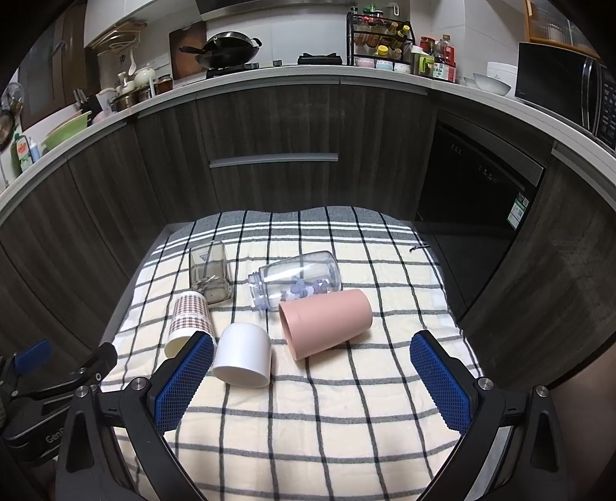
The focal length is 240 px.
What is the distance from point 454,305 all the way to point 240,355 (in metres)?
0.755

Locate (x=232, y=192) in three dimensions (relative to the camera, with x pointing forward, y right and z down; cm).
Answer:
(106.1, -38.0, -34.9)

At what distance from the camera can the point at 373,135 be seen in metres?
0.848

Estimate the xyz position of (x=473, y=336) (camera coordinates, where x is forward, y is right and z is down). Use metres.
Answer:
(0.579, 0.493, 0.217)

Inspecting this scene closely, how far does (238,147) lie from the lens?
90.0 centimetres

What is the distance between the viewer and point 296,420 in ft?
0.761

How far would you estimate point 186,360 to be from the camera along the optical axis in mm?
82

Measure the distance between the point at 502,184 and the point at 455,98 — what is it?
390mm

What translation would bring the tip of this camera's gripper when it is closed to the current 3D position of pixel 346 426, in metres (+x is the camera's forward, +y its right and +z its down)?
(0.097, 0.039, 0.148)

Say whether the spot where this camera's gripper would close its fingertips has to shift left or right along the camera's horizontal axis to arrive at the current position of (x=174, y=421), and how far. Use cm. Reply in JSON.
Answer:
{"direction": "left", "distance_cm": 5.3}

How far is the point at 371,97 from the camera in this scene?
2.394 ft

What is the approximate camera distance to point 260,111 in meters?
0.786

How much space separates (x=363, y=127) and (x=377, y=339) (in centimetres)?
84.6

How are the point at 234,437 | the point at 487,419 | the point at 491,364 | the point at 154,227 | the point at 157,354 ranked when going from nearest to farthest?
the point at 487,419, the point at 234,437, the point at 157,354, the point at 491,364, the point at 154,227

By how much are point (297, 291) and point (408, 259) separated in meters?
0.226

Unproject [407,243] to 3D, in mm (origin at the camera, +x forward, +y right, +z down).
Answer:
(441, 190, -44)

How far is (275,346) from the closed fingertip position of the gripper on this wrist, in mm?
195

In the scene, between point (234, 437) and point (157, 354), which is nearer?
point (234, 437)

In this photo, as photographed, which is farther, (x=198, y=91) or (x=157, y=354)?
(x=198, y=91)

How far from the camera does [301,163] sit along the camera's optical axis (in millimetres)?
958

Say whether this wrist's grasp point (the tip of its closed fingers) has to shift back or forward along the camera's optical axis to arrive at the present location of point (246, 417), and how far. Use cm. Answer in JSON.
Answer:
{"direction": "forward", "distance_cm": 10.3}

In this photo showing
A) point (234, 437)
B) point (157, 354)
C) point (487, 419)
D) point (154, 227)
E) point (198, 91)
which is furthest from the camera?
point (154, 227)

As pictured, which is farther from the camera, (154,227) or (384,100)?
(154,227)

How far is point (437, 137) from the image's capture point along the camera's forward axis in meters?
0.748

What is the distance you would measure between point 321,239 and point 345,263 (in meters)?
0.076

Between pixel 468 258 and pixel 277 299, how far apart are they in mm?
632

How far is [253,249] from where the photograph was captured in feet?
1.442
